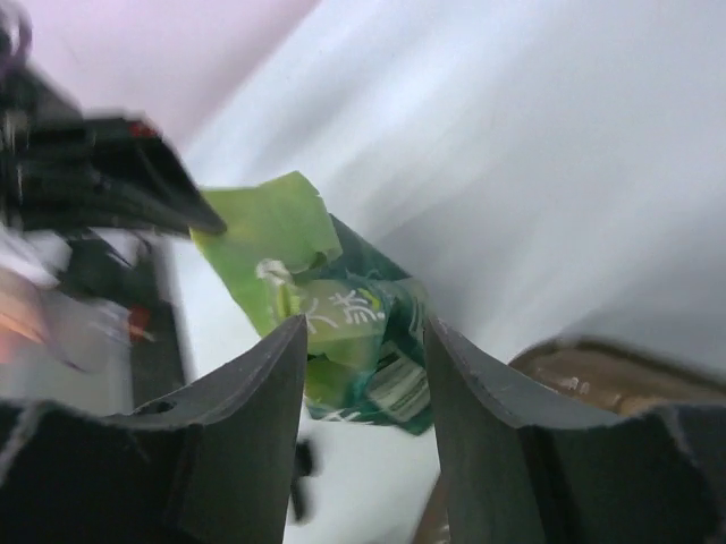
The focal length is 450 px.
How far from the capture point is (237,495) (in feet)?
0.242

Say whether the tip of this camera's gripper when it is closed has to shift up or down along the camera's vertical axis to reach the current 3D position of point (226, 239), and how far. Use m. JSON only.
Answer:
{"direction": "up", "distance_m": 0.042}

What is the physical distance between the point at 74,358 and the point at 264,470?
0.858 metres

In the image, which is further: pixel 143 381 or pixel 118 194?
pixel 143 381

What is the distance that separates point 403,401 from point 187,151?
698 mm

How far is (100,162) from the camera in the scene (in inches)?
11.68

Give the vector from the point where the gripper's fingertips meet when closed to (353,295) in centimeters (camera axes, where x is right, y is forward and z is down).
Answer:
(-0.8, 11.4, -0.5)

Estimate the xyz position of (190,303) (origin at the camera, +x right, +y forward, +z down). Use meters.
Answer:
(-0.260, 0.645, 0.041)

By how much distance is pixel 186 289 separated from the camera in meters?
0.664

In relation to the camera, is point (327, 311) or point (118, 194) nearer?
point (327, 311)

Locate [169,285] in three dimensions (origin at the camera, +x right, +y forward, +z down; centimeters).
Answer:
(-31.3, 69.7, 1.6)

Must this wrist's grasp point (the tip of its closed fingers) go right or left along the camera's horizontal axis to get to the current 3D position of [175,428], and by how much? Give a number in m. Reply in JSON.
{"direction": "left", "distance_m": 0.023}

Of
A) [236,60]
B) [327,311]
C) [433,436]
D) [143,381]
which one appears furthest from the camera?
[236,60]

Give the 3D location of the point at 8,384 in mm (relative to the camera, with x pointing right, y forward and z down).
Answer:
(-628, 765, 192)

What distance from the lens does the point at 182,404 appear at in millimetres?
78

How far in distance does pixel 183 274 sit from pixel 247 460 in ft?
2.162

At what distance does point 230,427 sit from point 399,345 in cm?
23.6

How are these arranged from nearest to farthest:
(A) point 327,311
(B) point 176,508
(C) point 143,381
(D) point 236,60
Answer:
(B) point 176,508 < (A) point 327,311 < (C) point 143,381 < (D) point 236,60

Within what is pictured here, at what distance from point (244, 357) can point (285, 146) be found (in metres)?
0.589

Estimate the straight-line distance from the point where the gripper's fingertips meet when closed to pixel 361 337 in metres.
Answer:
0.107

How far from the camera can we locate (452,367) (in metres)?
0.101

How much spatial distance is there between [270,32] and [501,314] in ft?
2.251

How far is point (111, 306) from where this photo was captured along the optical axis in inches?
25.90

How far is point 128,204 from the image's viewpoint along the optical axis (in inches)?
11.71

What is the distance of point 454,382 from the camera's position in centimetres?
10.0

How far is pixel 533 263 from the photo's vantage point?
37.5 cm

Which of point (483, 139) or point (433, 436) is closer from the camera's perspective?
point (433, 436)
